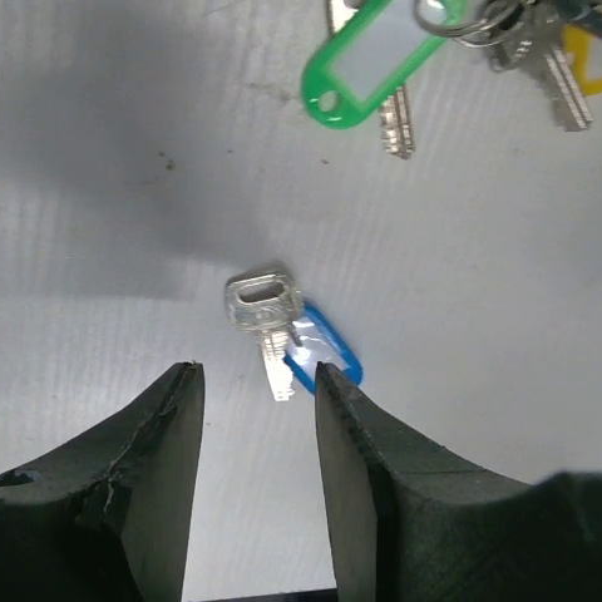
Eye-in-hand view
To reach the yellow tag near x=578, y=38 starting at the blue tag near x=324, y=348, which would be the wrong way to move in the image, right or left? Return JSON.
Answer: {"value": "left"}
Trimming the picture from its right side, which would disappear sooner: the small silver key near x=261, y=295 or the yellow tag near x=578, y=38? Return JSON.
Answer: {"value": "the yellow tag"}
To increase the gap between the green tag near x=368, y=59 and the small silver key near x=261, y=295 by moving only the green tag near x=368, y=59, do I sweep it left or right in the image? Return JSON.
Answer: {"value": "right"}
